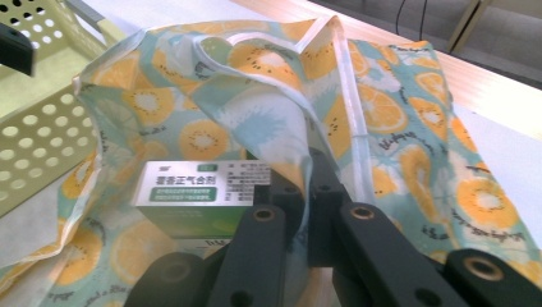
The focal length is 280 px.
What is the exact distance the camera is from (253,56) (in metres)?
0.131

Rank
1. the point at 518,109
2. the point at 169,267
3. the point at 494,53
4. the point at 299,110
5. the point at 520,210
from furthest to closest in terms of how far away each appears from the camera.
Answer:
the point at 494,53, the point at 518,109, the point at 520,210, the point at 299,110, the point at 169,267

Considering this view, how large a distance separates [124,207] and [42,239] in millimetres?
71

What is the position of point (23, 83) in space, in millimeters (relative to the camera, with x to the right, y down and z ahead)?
(-307, -86, 343)

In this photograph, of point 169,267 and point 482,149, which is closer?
point 169,267

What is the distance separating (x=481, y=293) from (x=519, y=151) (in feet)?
0.933

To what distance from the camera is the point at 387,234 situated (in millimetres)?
62

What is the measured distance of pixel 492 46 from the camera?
4.387ft

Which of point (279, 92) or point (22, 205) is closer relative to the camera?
point (279, 92)

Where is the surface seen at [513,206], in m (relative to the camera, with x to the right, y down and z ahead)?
(0.195, 0.043, 0.222)

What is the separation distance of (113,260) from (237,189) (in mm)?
150

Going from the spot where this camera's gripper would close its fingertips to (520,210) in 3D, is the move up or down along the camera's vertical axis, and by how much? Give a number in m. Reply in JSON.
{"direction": "down", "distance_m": 0.040}

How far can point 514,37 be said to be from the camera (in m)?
1.358

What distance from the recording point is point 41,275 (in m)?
0.211

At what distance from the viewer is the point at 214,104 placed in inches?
4.70

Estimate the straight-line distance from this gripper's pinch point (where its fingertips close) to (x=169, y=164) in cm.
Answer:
7.7

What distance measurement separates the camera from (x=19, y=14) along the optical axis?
327mm

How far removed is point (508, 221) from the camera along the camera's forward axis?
0.215 meters

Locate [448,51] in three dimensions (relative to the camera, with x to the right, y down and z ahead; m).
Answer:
(0.850, -0.485, 1.321)

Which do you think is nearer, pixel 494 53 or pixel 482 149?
pixel 482 149

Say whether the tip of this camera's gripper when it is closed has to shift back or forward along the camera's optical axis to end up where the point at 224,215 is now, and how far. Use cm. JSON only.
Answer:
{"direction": "forward", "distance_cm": 3.0}

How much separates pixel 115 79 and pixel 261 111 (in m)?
0.105

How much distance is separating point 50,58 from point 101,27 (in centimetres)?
17.9

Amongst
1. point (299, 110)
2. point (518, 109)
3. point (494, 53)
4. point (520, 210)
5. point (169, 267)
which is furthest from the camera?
point (494, 53)

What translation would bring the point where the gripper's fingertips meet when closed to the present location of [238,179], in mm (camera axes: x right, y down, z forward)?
(-25, 7, 27)

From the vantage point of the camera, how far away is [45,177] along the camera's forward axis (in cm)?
25.0

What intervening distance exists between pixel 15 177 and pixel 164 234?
0.134 meters
